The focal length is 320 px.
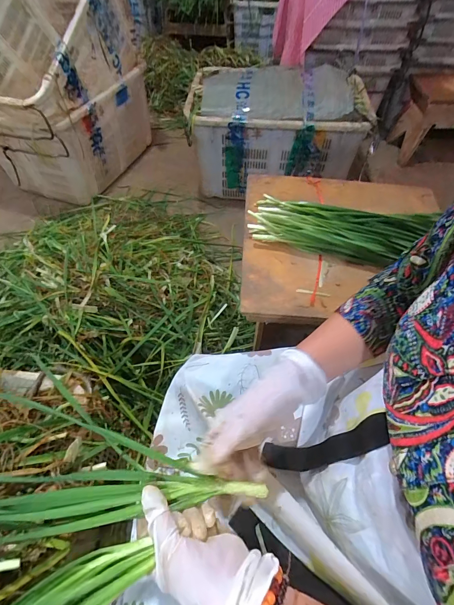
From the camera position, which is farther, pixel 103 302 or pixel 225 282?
pixel 225 282

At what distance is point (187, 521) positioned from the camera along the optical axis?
0.922 ft

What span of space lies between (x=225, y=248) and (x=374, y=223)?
67.1cm

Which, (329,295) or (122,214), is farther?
(122,214)

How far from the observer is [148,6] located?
5.061 feet

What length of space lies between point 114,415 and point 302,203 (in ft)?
2.209

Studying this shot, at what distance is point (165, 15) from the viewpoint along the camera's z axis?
1613 mm

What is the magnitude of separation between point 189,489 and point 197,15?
2.218 meters

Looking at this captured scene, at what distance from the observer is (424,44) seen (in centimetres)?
140.6

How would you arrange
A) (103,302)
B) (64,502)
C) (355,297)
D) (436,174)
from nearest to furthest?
1. (64,502)
2. (355,297)
3. (103,302)
4. (436,174)

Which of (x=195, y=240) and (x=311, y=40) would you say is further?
(x=311, y=40)

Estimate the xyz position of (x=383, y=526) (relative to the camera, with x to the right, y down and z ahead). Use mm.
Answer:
(134, 191, 274)

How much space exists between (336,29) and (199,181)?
2.716ft

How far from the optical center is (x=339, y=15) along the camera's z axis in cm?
128.0

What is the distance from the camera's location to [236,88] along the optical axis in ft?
3.523

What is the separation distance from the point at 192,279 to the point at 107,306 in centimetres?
27.8

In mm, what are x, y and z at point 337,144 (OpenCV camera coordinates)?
(390, -557, 1127)

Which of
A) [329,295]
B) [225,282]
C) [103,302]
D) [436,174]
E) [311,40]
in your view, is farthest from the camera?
[436,174]

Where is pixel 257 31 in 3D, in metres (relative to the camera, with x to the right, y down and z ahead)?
(0.174, -1.533, 1.809)

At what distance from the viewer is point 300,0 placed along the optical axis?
137.1cm

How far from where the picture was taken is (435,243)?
0.282 meters

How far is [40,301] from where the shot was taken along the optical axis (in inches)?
33.12

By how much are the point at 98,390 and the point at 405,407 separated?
0.737 m
